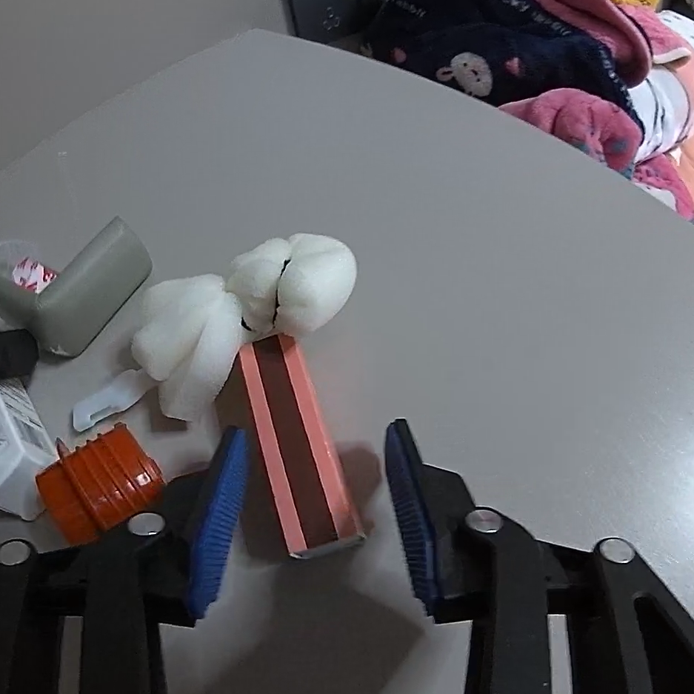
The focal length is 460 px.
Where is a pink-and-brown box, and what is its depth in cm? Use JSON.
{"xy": [301, 447], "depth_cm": 11.8}
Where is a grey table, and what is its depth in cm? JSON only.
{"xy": [501, 285], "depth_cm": 16.0}
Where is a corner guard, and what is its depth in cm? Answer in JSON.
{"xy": [87, 291], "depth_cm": 15.9}
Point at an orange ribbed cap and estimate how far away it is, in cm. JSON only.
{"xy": [101, 480], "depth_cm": 10.1}
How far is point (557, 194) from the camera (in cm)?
18.1
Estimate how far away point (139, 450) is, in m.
0.111
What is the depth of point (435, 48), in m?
0.343
